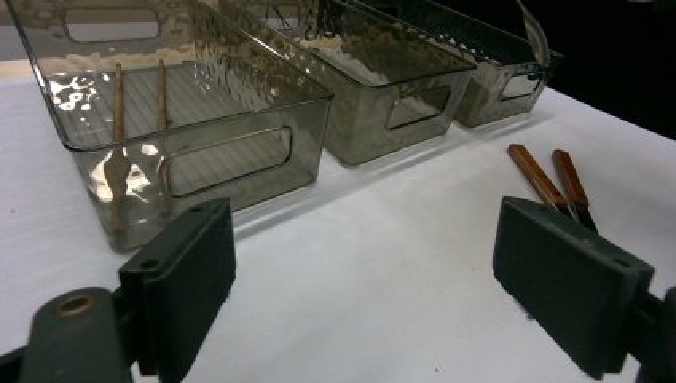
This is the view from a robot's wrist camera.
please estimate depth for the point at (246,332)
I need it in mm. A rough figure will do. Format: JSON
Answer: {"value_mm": 180}
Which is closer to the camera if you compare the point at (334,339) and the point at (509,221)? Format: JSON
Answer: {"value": "point at (509,221)"}
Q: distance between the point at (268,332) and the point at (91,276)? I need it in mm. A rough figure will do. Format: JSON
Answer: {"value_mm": 102}
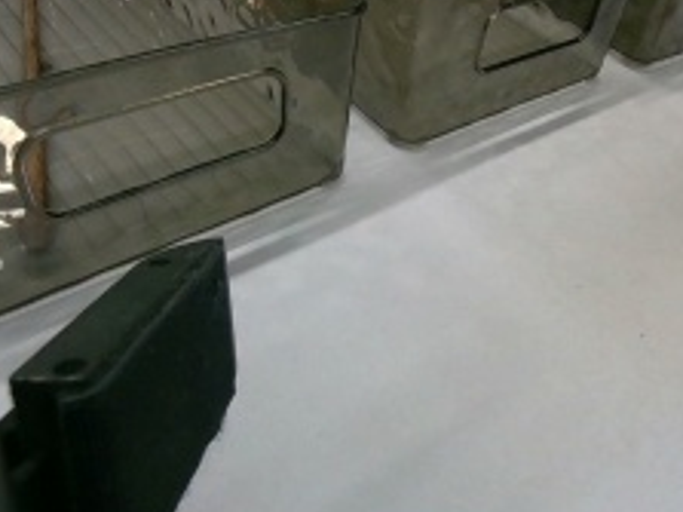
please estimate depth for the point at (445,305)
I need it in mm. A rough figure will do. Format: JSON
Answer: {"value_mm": 235}
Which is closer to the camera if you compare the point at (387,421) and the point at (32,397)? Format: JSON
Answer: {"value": "point at (32,397)"}
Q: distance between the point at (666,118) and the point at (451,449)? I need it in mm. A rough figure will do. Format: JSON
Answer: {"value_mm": 239}
